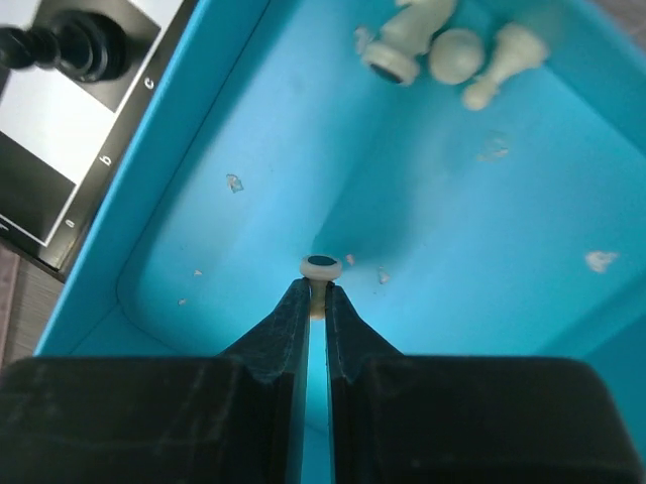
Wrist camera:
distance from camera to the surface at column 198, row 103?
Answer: 0.115 m.
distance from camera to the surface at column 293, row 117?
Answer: 0.136 m.
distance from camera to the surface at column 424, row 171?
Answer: 0.140 m.
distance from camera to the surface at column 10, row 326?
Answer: 0.192 m.
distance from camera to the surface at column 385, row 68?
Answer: 0.113 m.
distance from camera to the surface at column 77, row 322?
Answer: 0.139 m.
